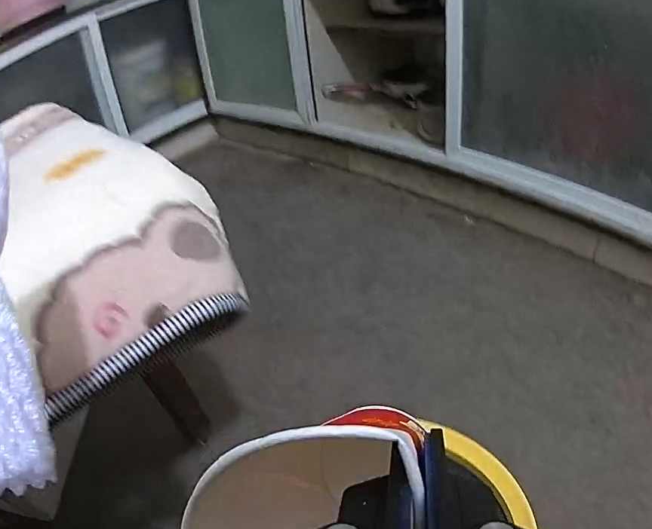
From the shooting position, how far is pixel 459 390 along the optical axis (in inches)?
29.71

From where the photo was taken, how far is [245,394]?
2.720 feet

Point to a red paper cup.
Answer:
(281,499)

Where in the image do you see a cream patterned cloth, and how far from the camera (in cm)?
(114,228), 32.2 cm

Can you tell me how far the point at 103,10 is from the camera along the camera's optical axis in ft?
4.457

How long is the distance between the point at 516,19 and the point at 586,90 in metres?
0.210

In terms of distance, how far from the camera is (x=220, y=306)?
32.3 centimetres

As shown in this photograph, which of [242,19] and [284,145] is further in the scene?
[284,145]

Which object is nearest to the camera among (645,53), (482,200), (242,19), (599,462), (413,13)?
(599,462)

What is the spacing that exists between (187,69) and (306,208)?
0.942m

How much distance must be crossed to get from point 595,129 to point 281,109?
1038 millimetres

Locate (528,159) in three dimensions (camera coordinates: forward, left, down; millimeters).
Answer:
(981, -456, -256)

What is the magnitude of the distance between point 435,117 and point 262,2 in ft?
2.249

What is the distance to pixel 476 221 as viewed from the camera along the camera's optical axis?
3.735 ft

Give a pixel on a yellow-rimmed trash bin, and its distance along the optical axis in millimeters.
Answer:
(492, 461), 376 millimeters

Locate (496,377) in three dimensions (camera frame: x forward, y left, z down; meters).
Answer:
(0.761, -0.300, 0.198)

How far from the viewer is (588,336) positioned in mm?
790

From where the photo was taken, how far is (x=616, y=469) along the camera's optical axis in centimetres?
56.8

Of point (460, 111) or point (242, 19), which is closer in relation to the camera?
point (460, 111)

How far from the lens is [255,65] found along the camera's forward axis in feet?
4.956
